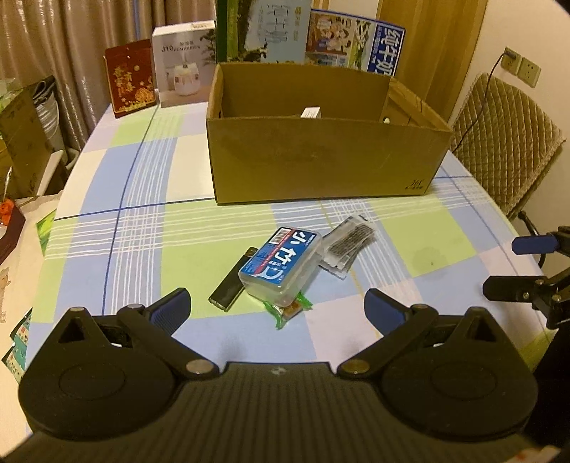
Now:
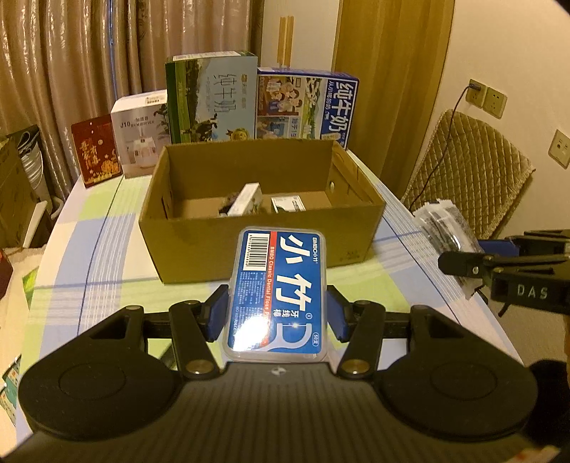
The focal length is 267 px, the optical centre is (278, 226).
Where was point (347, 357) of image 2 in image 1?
on the gripper
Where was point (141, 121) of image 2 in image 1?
[185, 46]
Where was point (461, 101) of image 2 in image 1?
[497, 67]
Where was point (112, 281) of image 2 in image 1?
[153, 204]
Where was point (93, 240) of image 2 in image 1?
[128, 165]
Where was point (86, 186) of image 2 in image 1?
[117, 116]
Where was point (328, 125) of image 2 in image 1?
[374, 69]
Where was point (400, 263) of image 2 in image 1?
[456, 201]
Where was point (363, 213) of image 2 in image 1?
[434, 138]
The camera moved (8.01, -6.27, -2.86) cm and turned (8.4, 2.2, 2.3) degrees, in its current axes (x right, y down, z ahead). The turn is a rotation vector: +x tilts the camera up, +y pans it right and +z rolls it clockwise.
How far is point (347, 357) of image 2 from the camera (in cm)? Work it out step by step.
Same point in image 1: it moves with the camera, so can't triangulate
Estimated depth ≈ 6.5 cm
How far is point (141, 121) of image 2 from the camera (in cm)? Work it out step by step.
Same point in image 1: (185, 46)
Lens distortion: too large to triangulate
Estimated depth ≈ 49.3 cm
